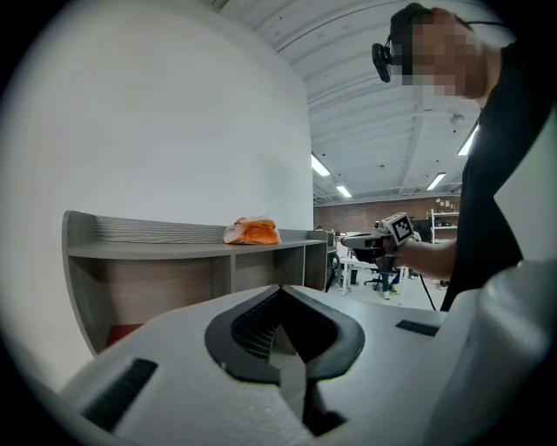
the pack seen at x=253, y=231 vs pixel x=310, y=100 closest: The pack seen at x=253, y=231
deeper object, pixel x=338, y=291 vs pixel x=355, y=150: Pixel x=338, y=291
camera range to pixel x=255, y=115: 0.5 m
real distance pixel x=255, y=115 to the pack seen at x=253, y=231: 0.5 m
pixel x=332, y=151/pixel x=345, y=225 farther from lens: Pixel x=345, y=225
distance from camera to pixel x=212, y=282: 0.3 m
